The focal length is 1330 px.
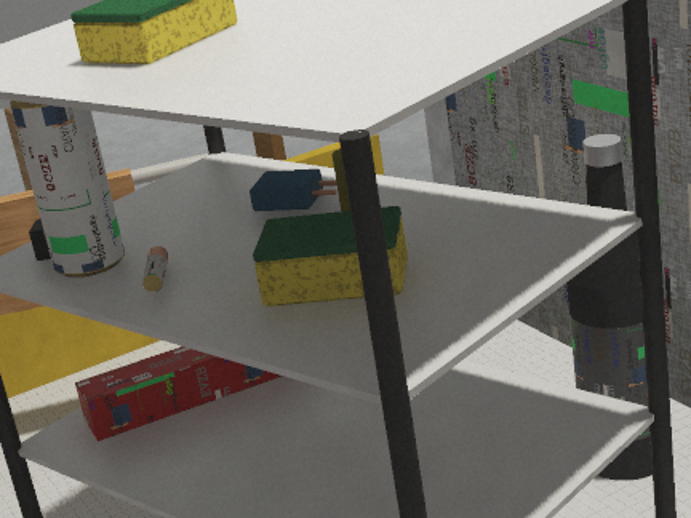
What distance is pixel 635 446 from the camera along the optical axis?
3.760 ft

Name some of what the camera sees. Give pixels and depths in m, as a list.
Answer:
- can (69, 187): 0.919 m

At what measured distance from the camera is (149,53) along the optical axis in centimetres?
85.4

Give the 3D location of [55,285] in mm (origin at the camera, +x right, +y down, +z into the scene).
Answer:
(-208, 19, 944)

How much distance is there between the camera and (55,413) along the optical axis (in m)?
1.433

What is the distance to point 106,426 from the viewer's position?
40.85 inches

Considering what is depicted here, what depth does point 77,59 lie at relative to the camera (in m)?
0.901

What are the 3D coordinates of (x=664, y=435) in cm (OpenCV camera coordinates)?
(23.0, 12.7, 96.0)

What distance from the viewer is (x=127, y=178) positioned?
4.268 feet

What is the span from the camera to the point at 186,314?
2.838ft

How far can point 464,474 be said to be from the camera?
921 mm
